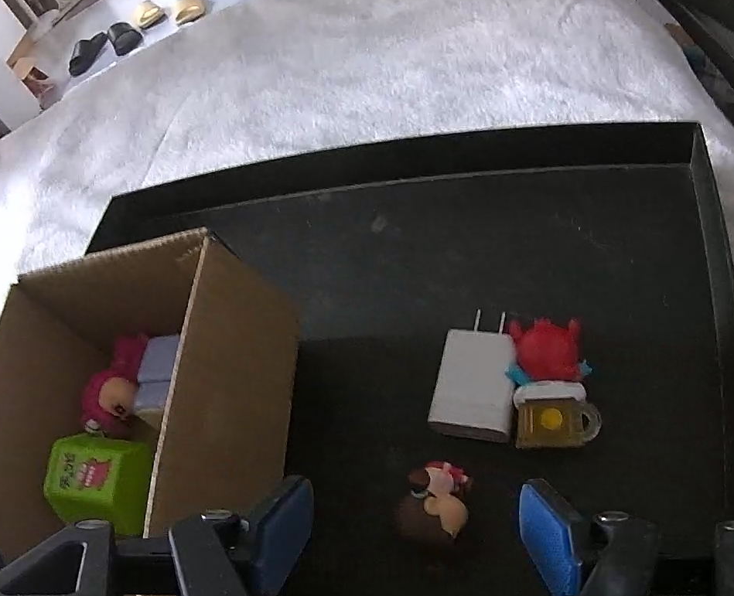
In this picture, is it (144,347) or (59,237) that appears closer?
(144,347)

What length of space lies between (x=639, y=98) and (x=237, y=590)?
34.1 centimetres

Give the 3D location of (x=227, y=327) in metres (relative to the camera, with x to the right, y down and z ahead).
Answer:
(-0.055, 0.011, 0.225)

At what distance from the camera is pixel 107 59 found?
5.422 feet

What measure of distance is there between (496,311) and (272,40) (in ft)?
1.25

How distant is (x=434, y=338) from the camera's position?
0.27 meters

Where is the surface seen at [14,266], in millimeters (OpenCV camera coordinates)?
(-338, -38, 477)

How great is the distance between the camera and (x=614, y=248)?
0.26 m

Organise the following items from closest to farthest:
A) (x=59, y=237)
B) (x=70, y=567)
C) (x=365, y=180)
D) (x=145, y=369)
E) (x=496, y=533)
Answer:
(x=70, y=567) → (x=496, y=533) → (x=145, y=369) → (x=365, y=180) → (x=59, y=237)

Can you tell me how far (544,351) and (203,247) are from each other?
14.5 centimetres

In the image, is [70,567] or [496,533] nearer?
[70,567]

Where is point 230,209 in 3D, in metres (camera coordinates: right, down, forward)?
(-0.092, -0.060, 0.376)

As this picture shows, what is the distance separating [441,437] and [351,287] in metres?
0.10

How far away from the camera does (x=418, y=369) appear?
10.51 inches

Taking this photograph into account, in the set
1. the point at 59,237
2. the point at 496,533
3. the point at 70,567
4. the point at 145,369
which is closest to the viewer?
the point at 70,567

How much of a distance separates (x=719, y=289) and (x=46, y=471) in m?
0.35

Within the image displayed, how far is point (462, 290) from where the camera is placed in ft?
0.92

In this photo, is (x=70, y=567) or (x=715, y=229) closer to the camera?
(x=70, y=567)

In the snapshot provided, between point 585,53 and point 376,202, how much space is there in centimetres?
17.9

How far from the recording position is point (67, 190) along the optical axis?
20.00 inches

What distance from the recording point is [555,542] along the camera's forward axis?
0.295 ft

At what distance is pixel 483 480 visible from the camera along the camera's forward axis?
22.8cm

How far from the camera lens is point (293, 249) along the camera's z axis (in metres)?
0.34
